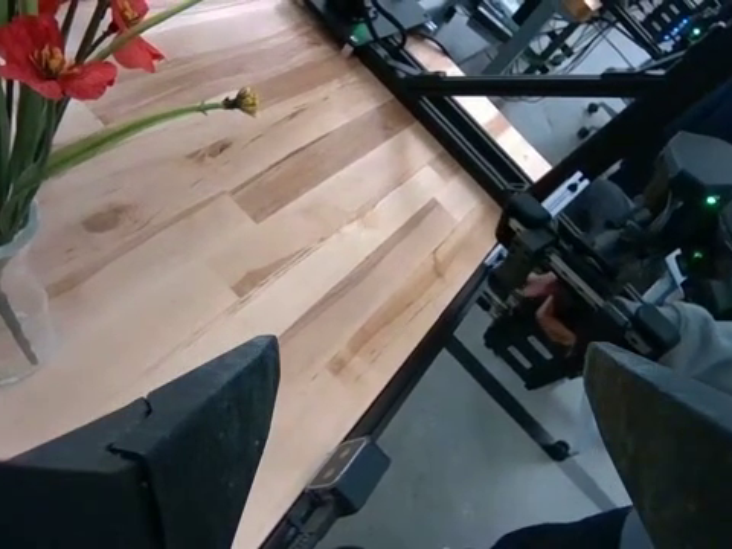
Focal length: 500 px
Quick one: point (x=468, y=507) or point (x=285, y=336), which is farther out from the camera?
Point (x=468, y=507)
Less than 3000 mm from the camera: is that where point (x=444, y=382) is?
Yes
Depth to point (x=0, y=134), please.
~186 mm
What's the distance from my viewpoint to point (x=189, y=261)?
~407 mm
How much distance lies between point (x=14, y=298) and point (x=57, y=356), point to point?
~84 mm
closer one? point (x=57, y=356) / point (x=14, y=298)
Point (x=14, y=298)
